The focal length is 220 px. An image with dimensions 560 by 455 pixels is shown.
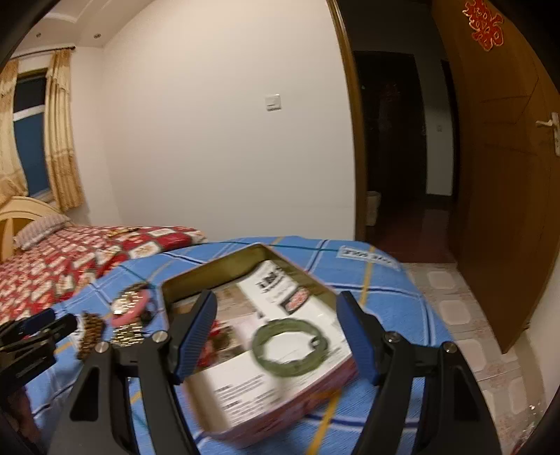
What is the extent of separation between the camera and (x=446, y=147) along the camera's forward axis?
6.205 ft

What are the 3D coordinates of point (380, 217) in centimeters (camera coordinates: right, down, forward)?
(113.7, -23.3, 208.1)

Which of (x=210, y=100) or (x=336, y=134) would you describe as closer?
(x=336, y=134)

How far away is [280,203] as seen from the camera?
134.1 cm

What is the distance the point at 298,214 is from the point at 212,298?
4.127ft

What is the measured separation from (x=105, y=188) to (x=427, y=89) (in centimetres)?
395.2

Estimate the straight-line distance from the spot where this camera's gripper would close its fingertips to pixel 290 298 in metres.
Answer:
0.117

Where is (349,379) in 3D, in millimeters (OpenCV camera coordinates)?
(61, 112, 137)

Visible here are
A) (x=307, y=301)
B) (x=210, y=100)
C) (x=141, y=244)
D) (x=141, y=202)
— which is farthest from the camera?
(x=141, y=202)

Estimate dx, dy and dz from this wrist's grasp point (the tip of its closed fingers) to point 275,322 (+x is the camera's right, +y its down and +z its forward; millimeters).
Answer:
(1, 43, 67)

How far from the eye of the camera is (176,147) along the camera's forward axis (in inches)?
54.52

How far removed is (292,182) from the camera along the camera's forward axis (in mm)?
1258

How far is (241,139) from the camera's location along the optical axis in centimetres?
122.7

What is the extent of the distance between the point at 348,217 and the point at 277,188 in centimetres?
46.7

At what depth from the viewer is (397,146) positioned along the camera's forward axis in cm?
214.3

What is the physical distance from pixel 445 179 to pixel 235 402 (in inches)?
123.93

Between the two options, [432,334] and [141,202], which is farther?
[141,202]

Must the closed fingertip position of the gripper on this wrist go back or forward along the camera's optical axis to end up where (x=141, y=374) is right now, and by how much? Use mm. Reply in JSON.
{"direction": "back", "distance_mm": 78}

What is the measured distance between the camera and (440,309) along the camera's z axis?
0.816 meters

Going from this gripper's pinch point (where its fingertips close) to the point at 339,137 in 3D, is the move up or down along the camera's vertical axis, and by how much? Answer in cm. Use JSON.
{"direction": "up", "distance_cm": 60.0}

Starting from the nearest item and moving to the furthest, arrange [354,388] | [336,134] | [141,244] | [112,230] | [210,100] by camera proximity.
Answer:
[354,388], [141,244], [112,230], [336,134], [210,100]

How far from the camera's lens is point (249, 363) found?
172 millimetres

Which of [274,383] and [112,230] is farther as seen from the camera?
[112,230]

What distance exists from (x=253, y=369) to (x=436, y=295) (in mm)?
1208

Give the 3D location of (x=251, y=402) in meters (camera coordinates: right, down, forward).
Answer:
(-0.017, 0.130, 0.134)

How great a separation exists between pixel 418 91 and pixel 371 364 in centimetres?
304.0

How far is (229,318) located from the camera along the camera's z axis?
229 millimetres
